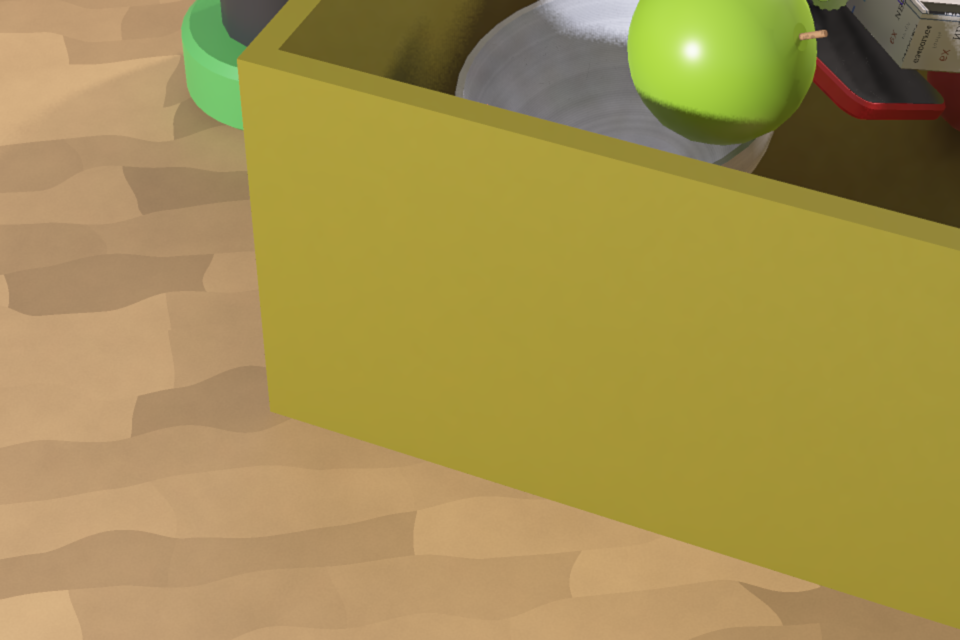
**What's the camera's distance to the spot at pixel x=869, y=246? I need it in millimeters. Answer in a sentence.**
The estimated depth of the spot at pixel x=869, y=246 from the camera is 766 mm.

**Tell me the distance from the viewpoint to the spot at pixel x=0, y=458. I need it in millimeters. Answer in a sentence.**
In camera coordinates, the spot at pixel x=0, y=458 has a depth of 928 mm.

**The spot at pixel x=589, y=533 is how far from the camera? I need it in millimeters. Answer in a sentence.**
The spot at pixel x=589, y=533 has a depth from the camera of 896 mm.

**Under 1700 mm from the camera, the spot at pixel x=370, y=311? Return a boolean.**
true

**From the camera, how far is the spot at pixel x=68, y=493? I need it in millimeters. Answer in a sentence.**
The distance between the lens and the spot at pixel x=68, y=493 is 914 mm.

**Along the viewing direction, how far away is the spot at pixel x=925, y=327? I need it in millimeters. Answer in a sentence.**
The camera is separated from the spot at pixel x=925, y=327 by 778 mm.

**So how far away from us is the spot at pixel x=620, y=23 in this picture? I need it in millimeters. Answer in a sentence.**
The spot at pixel x=620, y=23 lies at roughly 978 mm from the camera.

